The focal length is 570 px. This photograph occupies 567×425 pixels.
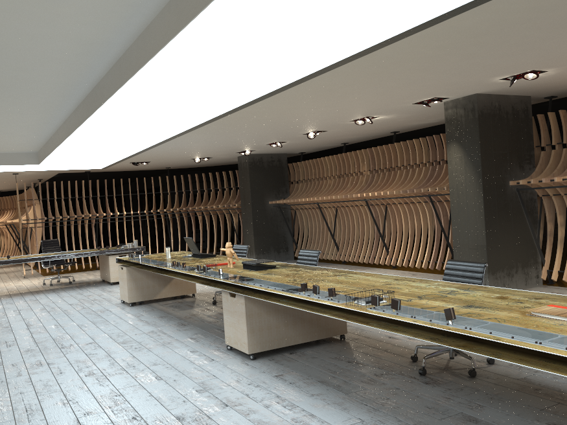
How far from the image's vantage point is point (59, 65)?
16.3 ft

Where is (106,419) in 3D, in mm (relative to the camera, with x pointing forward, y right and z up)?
(4151, -1265, -1482)

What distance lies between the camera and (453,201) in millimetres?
8261

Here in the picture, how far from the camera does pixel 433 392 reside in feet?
13.7

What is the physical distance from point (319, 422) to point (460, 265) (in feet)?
6.34

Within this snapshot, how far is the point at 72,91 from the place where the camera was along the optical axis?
6036 mm

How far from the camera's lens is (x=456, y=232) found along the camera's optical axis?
8255 mm

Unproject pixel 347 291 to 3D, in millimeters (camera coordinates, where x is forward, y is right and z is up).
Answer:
(4353, 488, -604)

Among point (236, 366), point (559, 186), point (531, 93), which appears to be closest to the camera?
point (236, 366)

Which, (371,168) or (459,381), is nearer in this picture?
(459,381)

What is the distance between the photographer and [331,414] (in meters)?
3.88

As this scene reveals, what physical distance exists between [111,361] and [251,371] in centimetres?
163

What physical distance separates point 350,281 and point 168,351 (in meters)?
2.28

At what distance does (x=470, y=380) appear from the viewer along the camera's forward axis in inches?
171

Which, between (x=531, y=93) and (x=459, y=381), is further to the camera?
(x=531, y=93)

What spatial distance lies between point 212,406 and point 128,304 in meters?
5.64

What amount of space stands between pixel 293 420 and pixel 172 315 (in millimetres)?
4581

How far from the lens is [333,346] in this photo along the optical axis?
569 cm

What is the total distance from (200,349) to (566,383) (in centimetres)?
350

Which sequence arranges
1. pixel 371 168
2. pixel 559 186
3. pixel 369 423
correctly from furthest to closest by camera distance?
pixel 371 168, pixel 559 186, pixel 369 423

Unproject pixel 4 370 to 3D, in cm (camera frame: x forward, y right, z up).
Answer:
(583, -279, -158)

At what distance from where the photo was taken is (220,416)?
4.03 meters
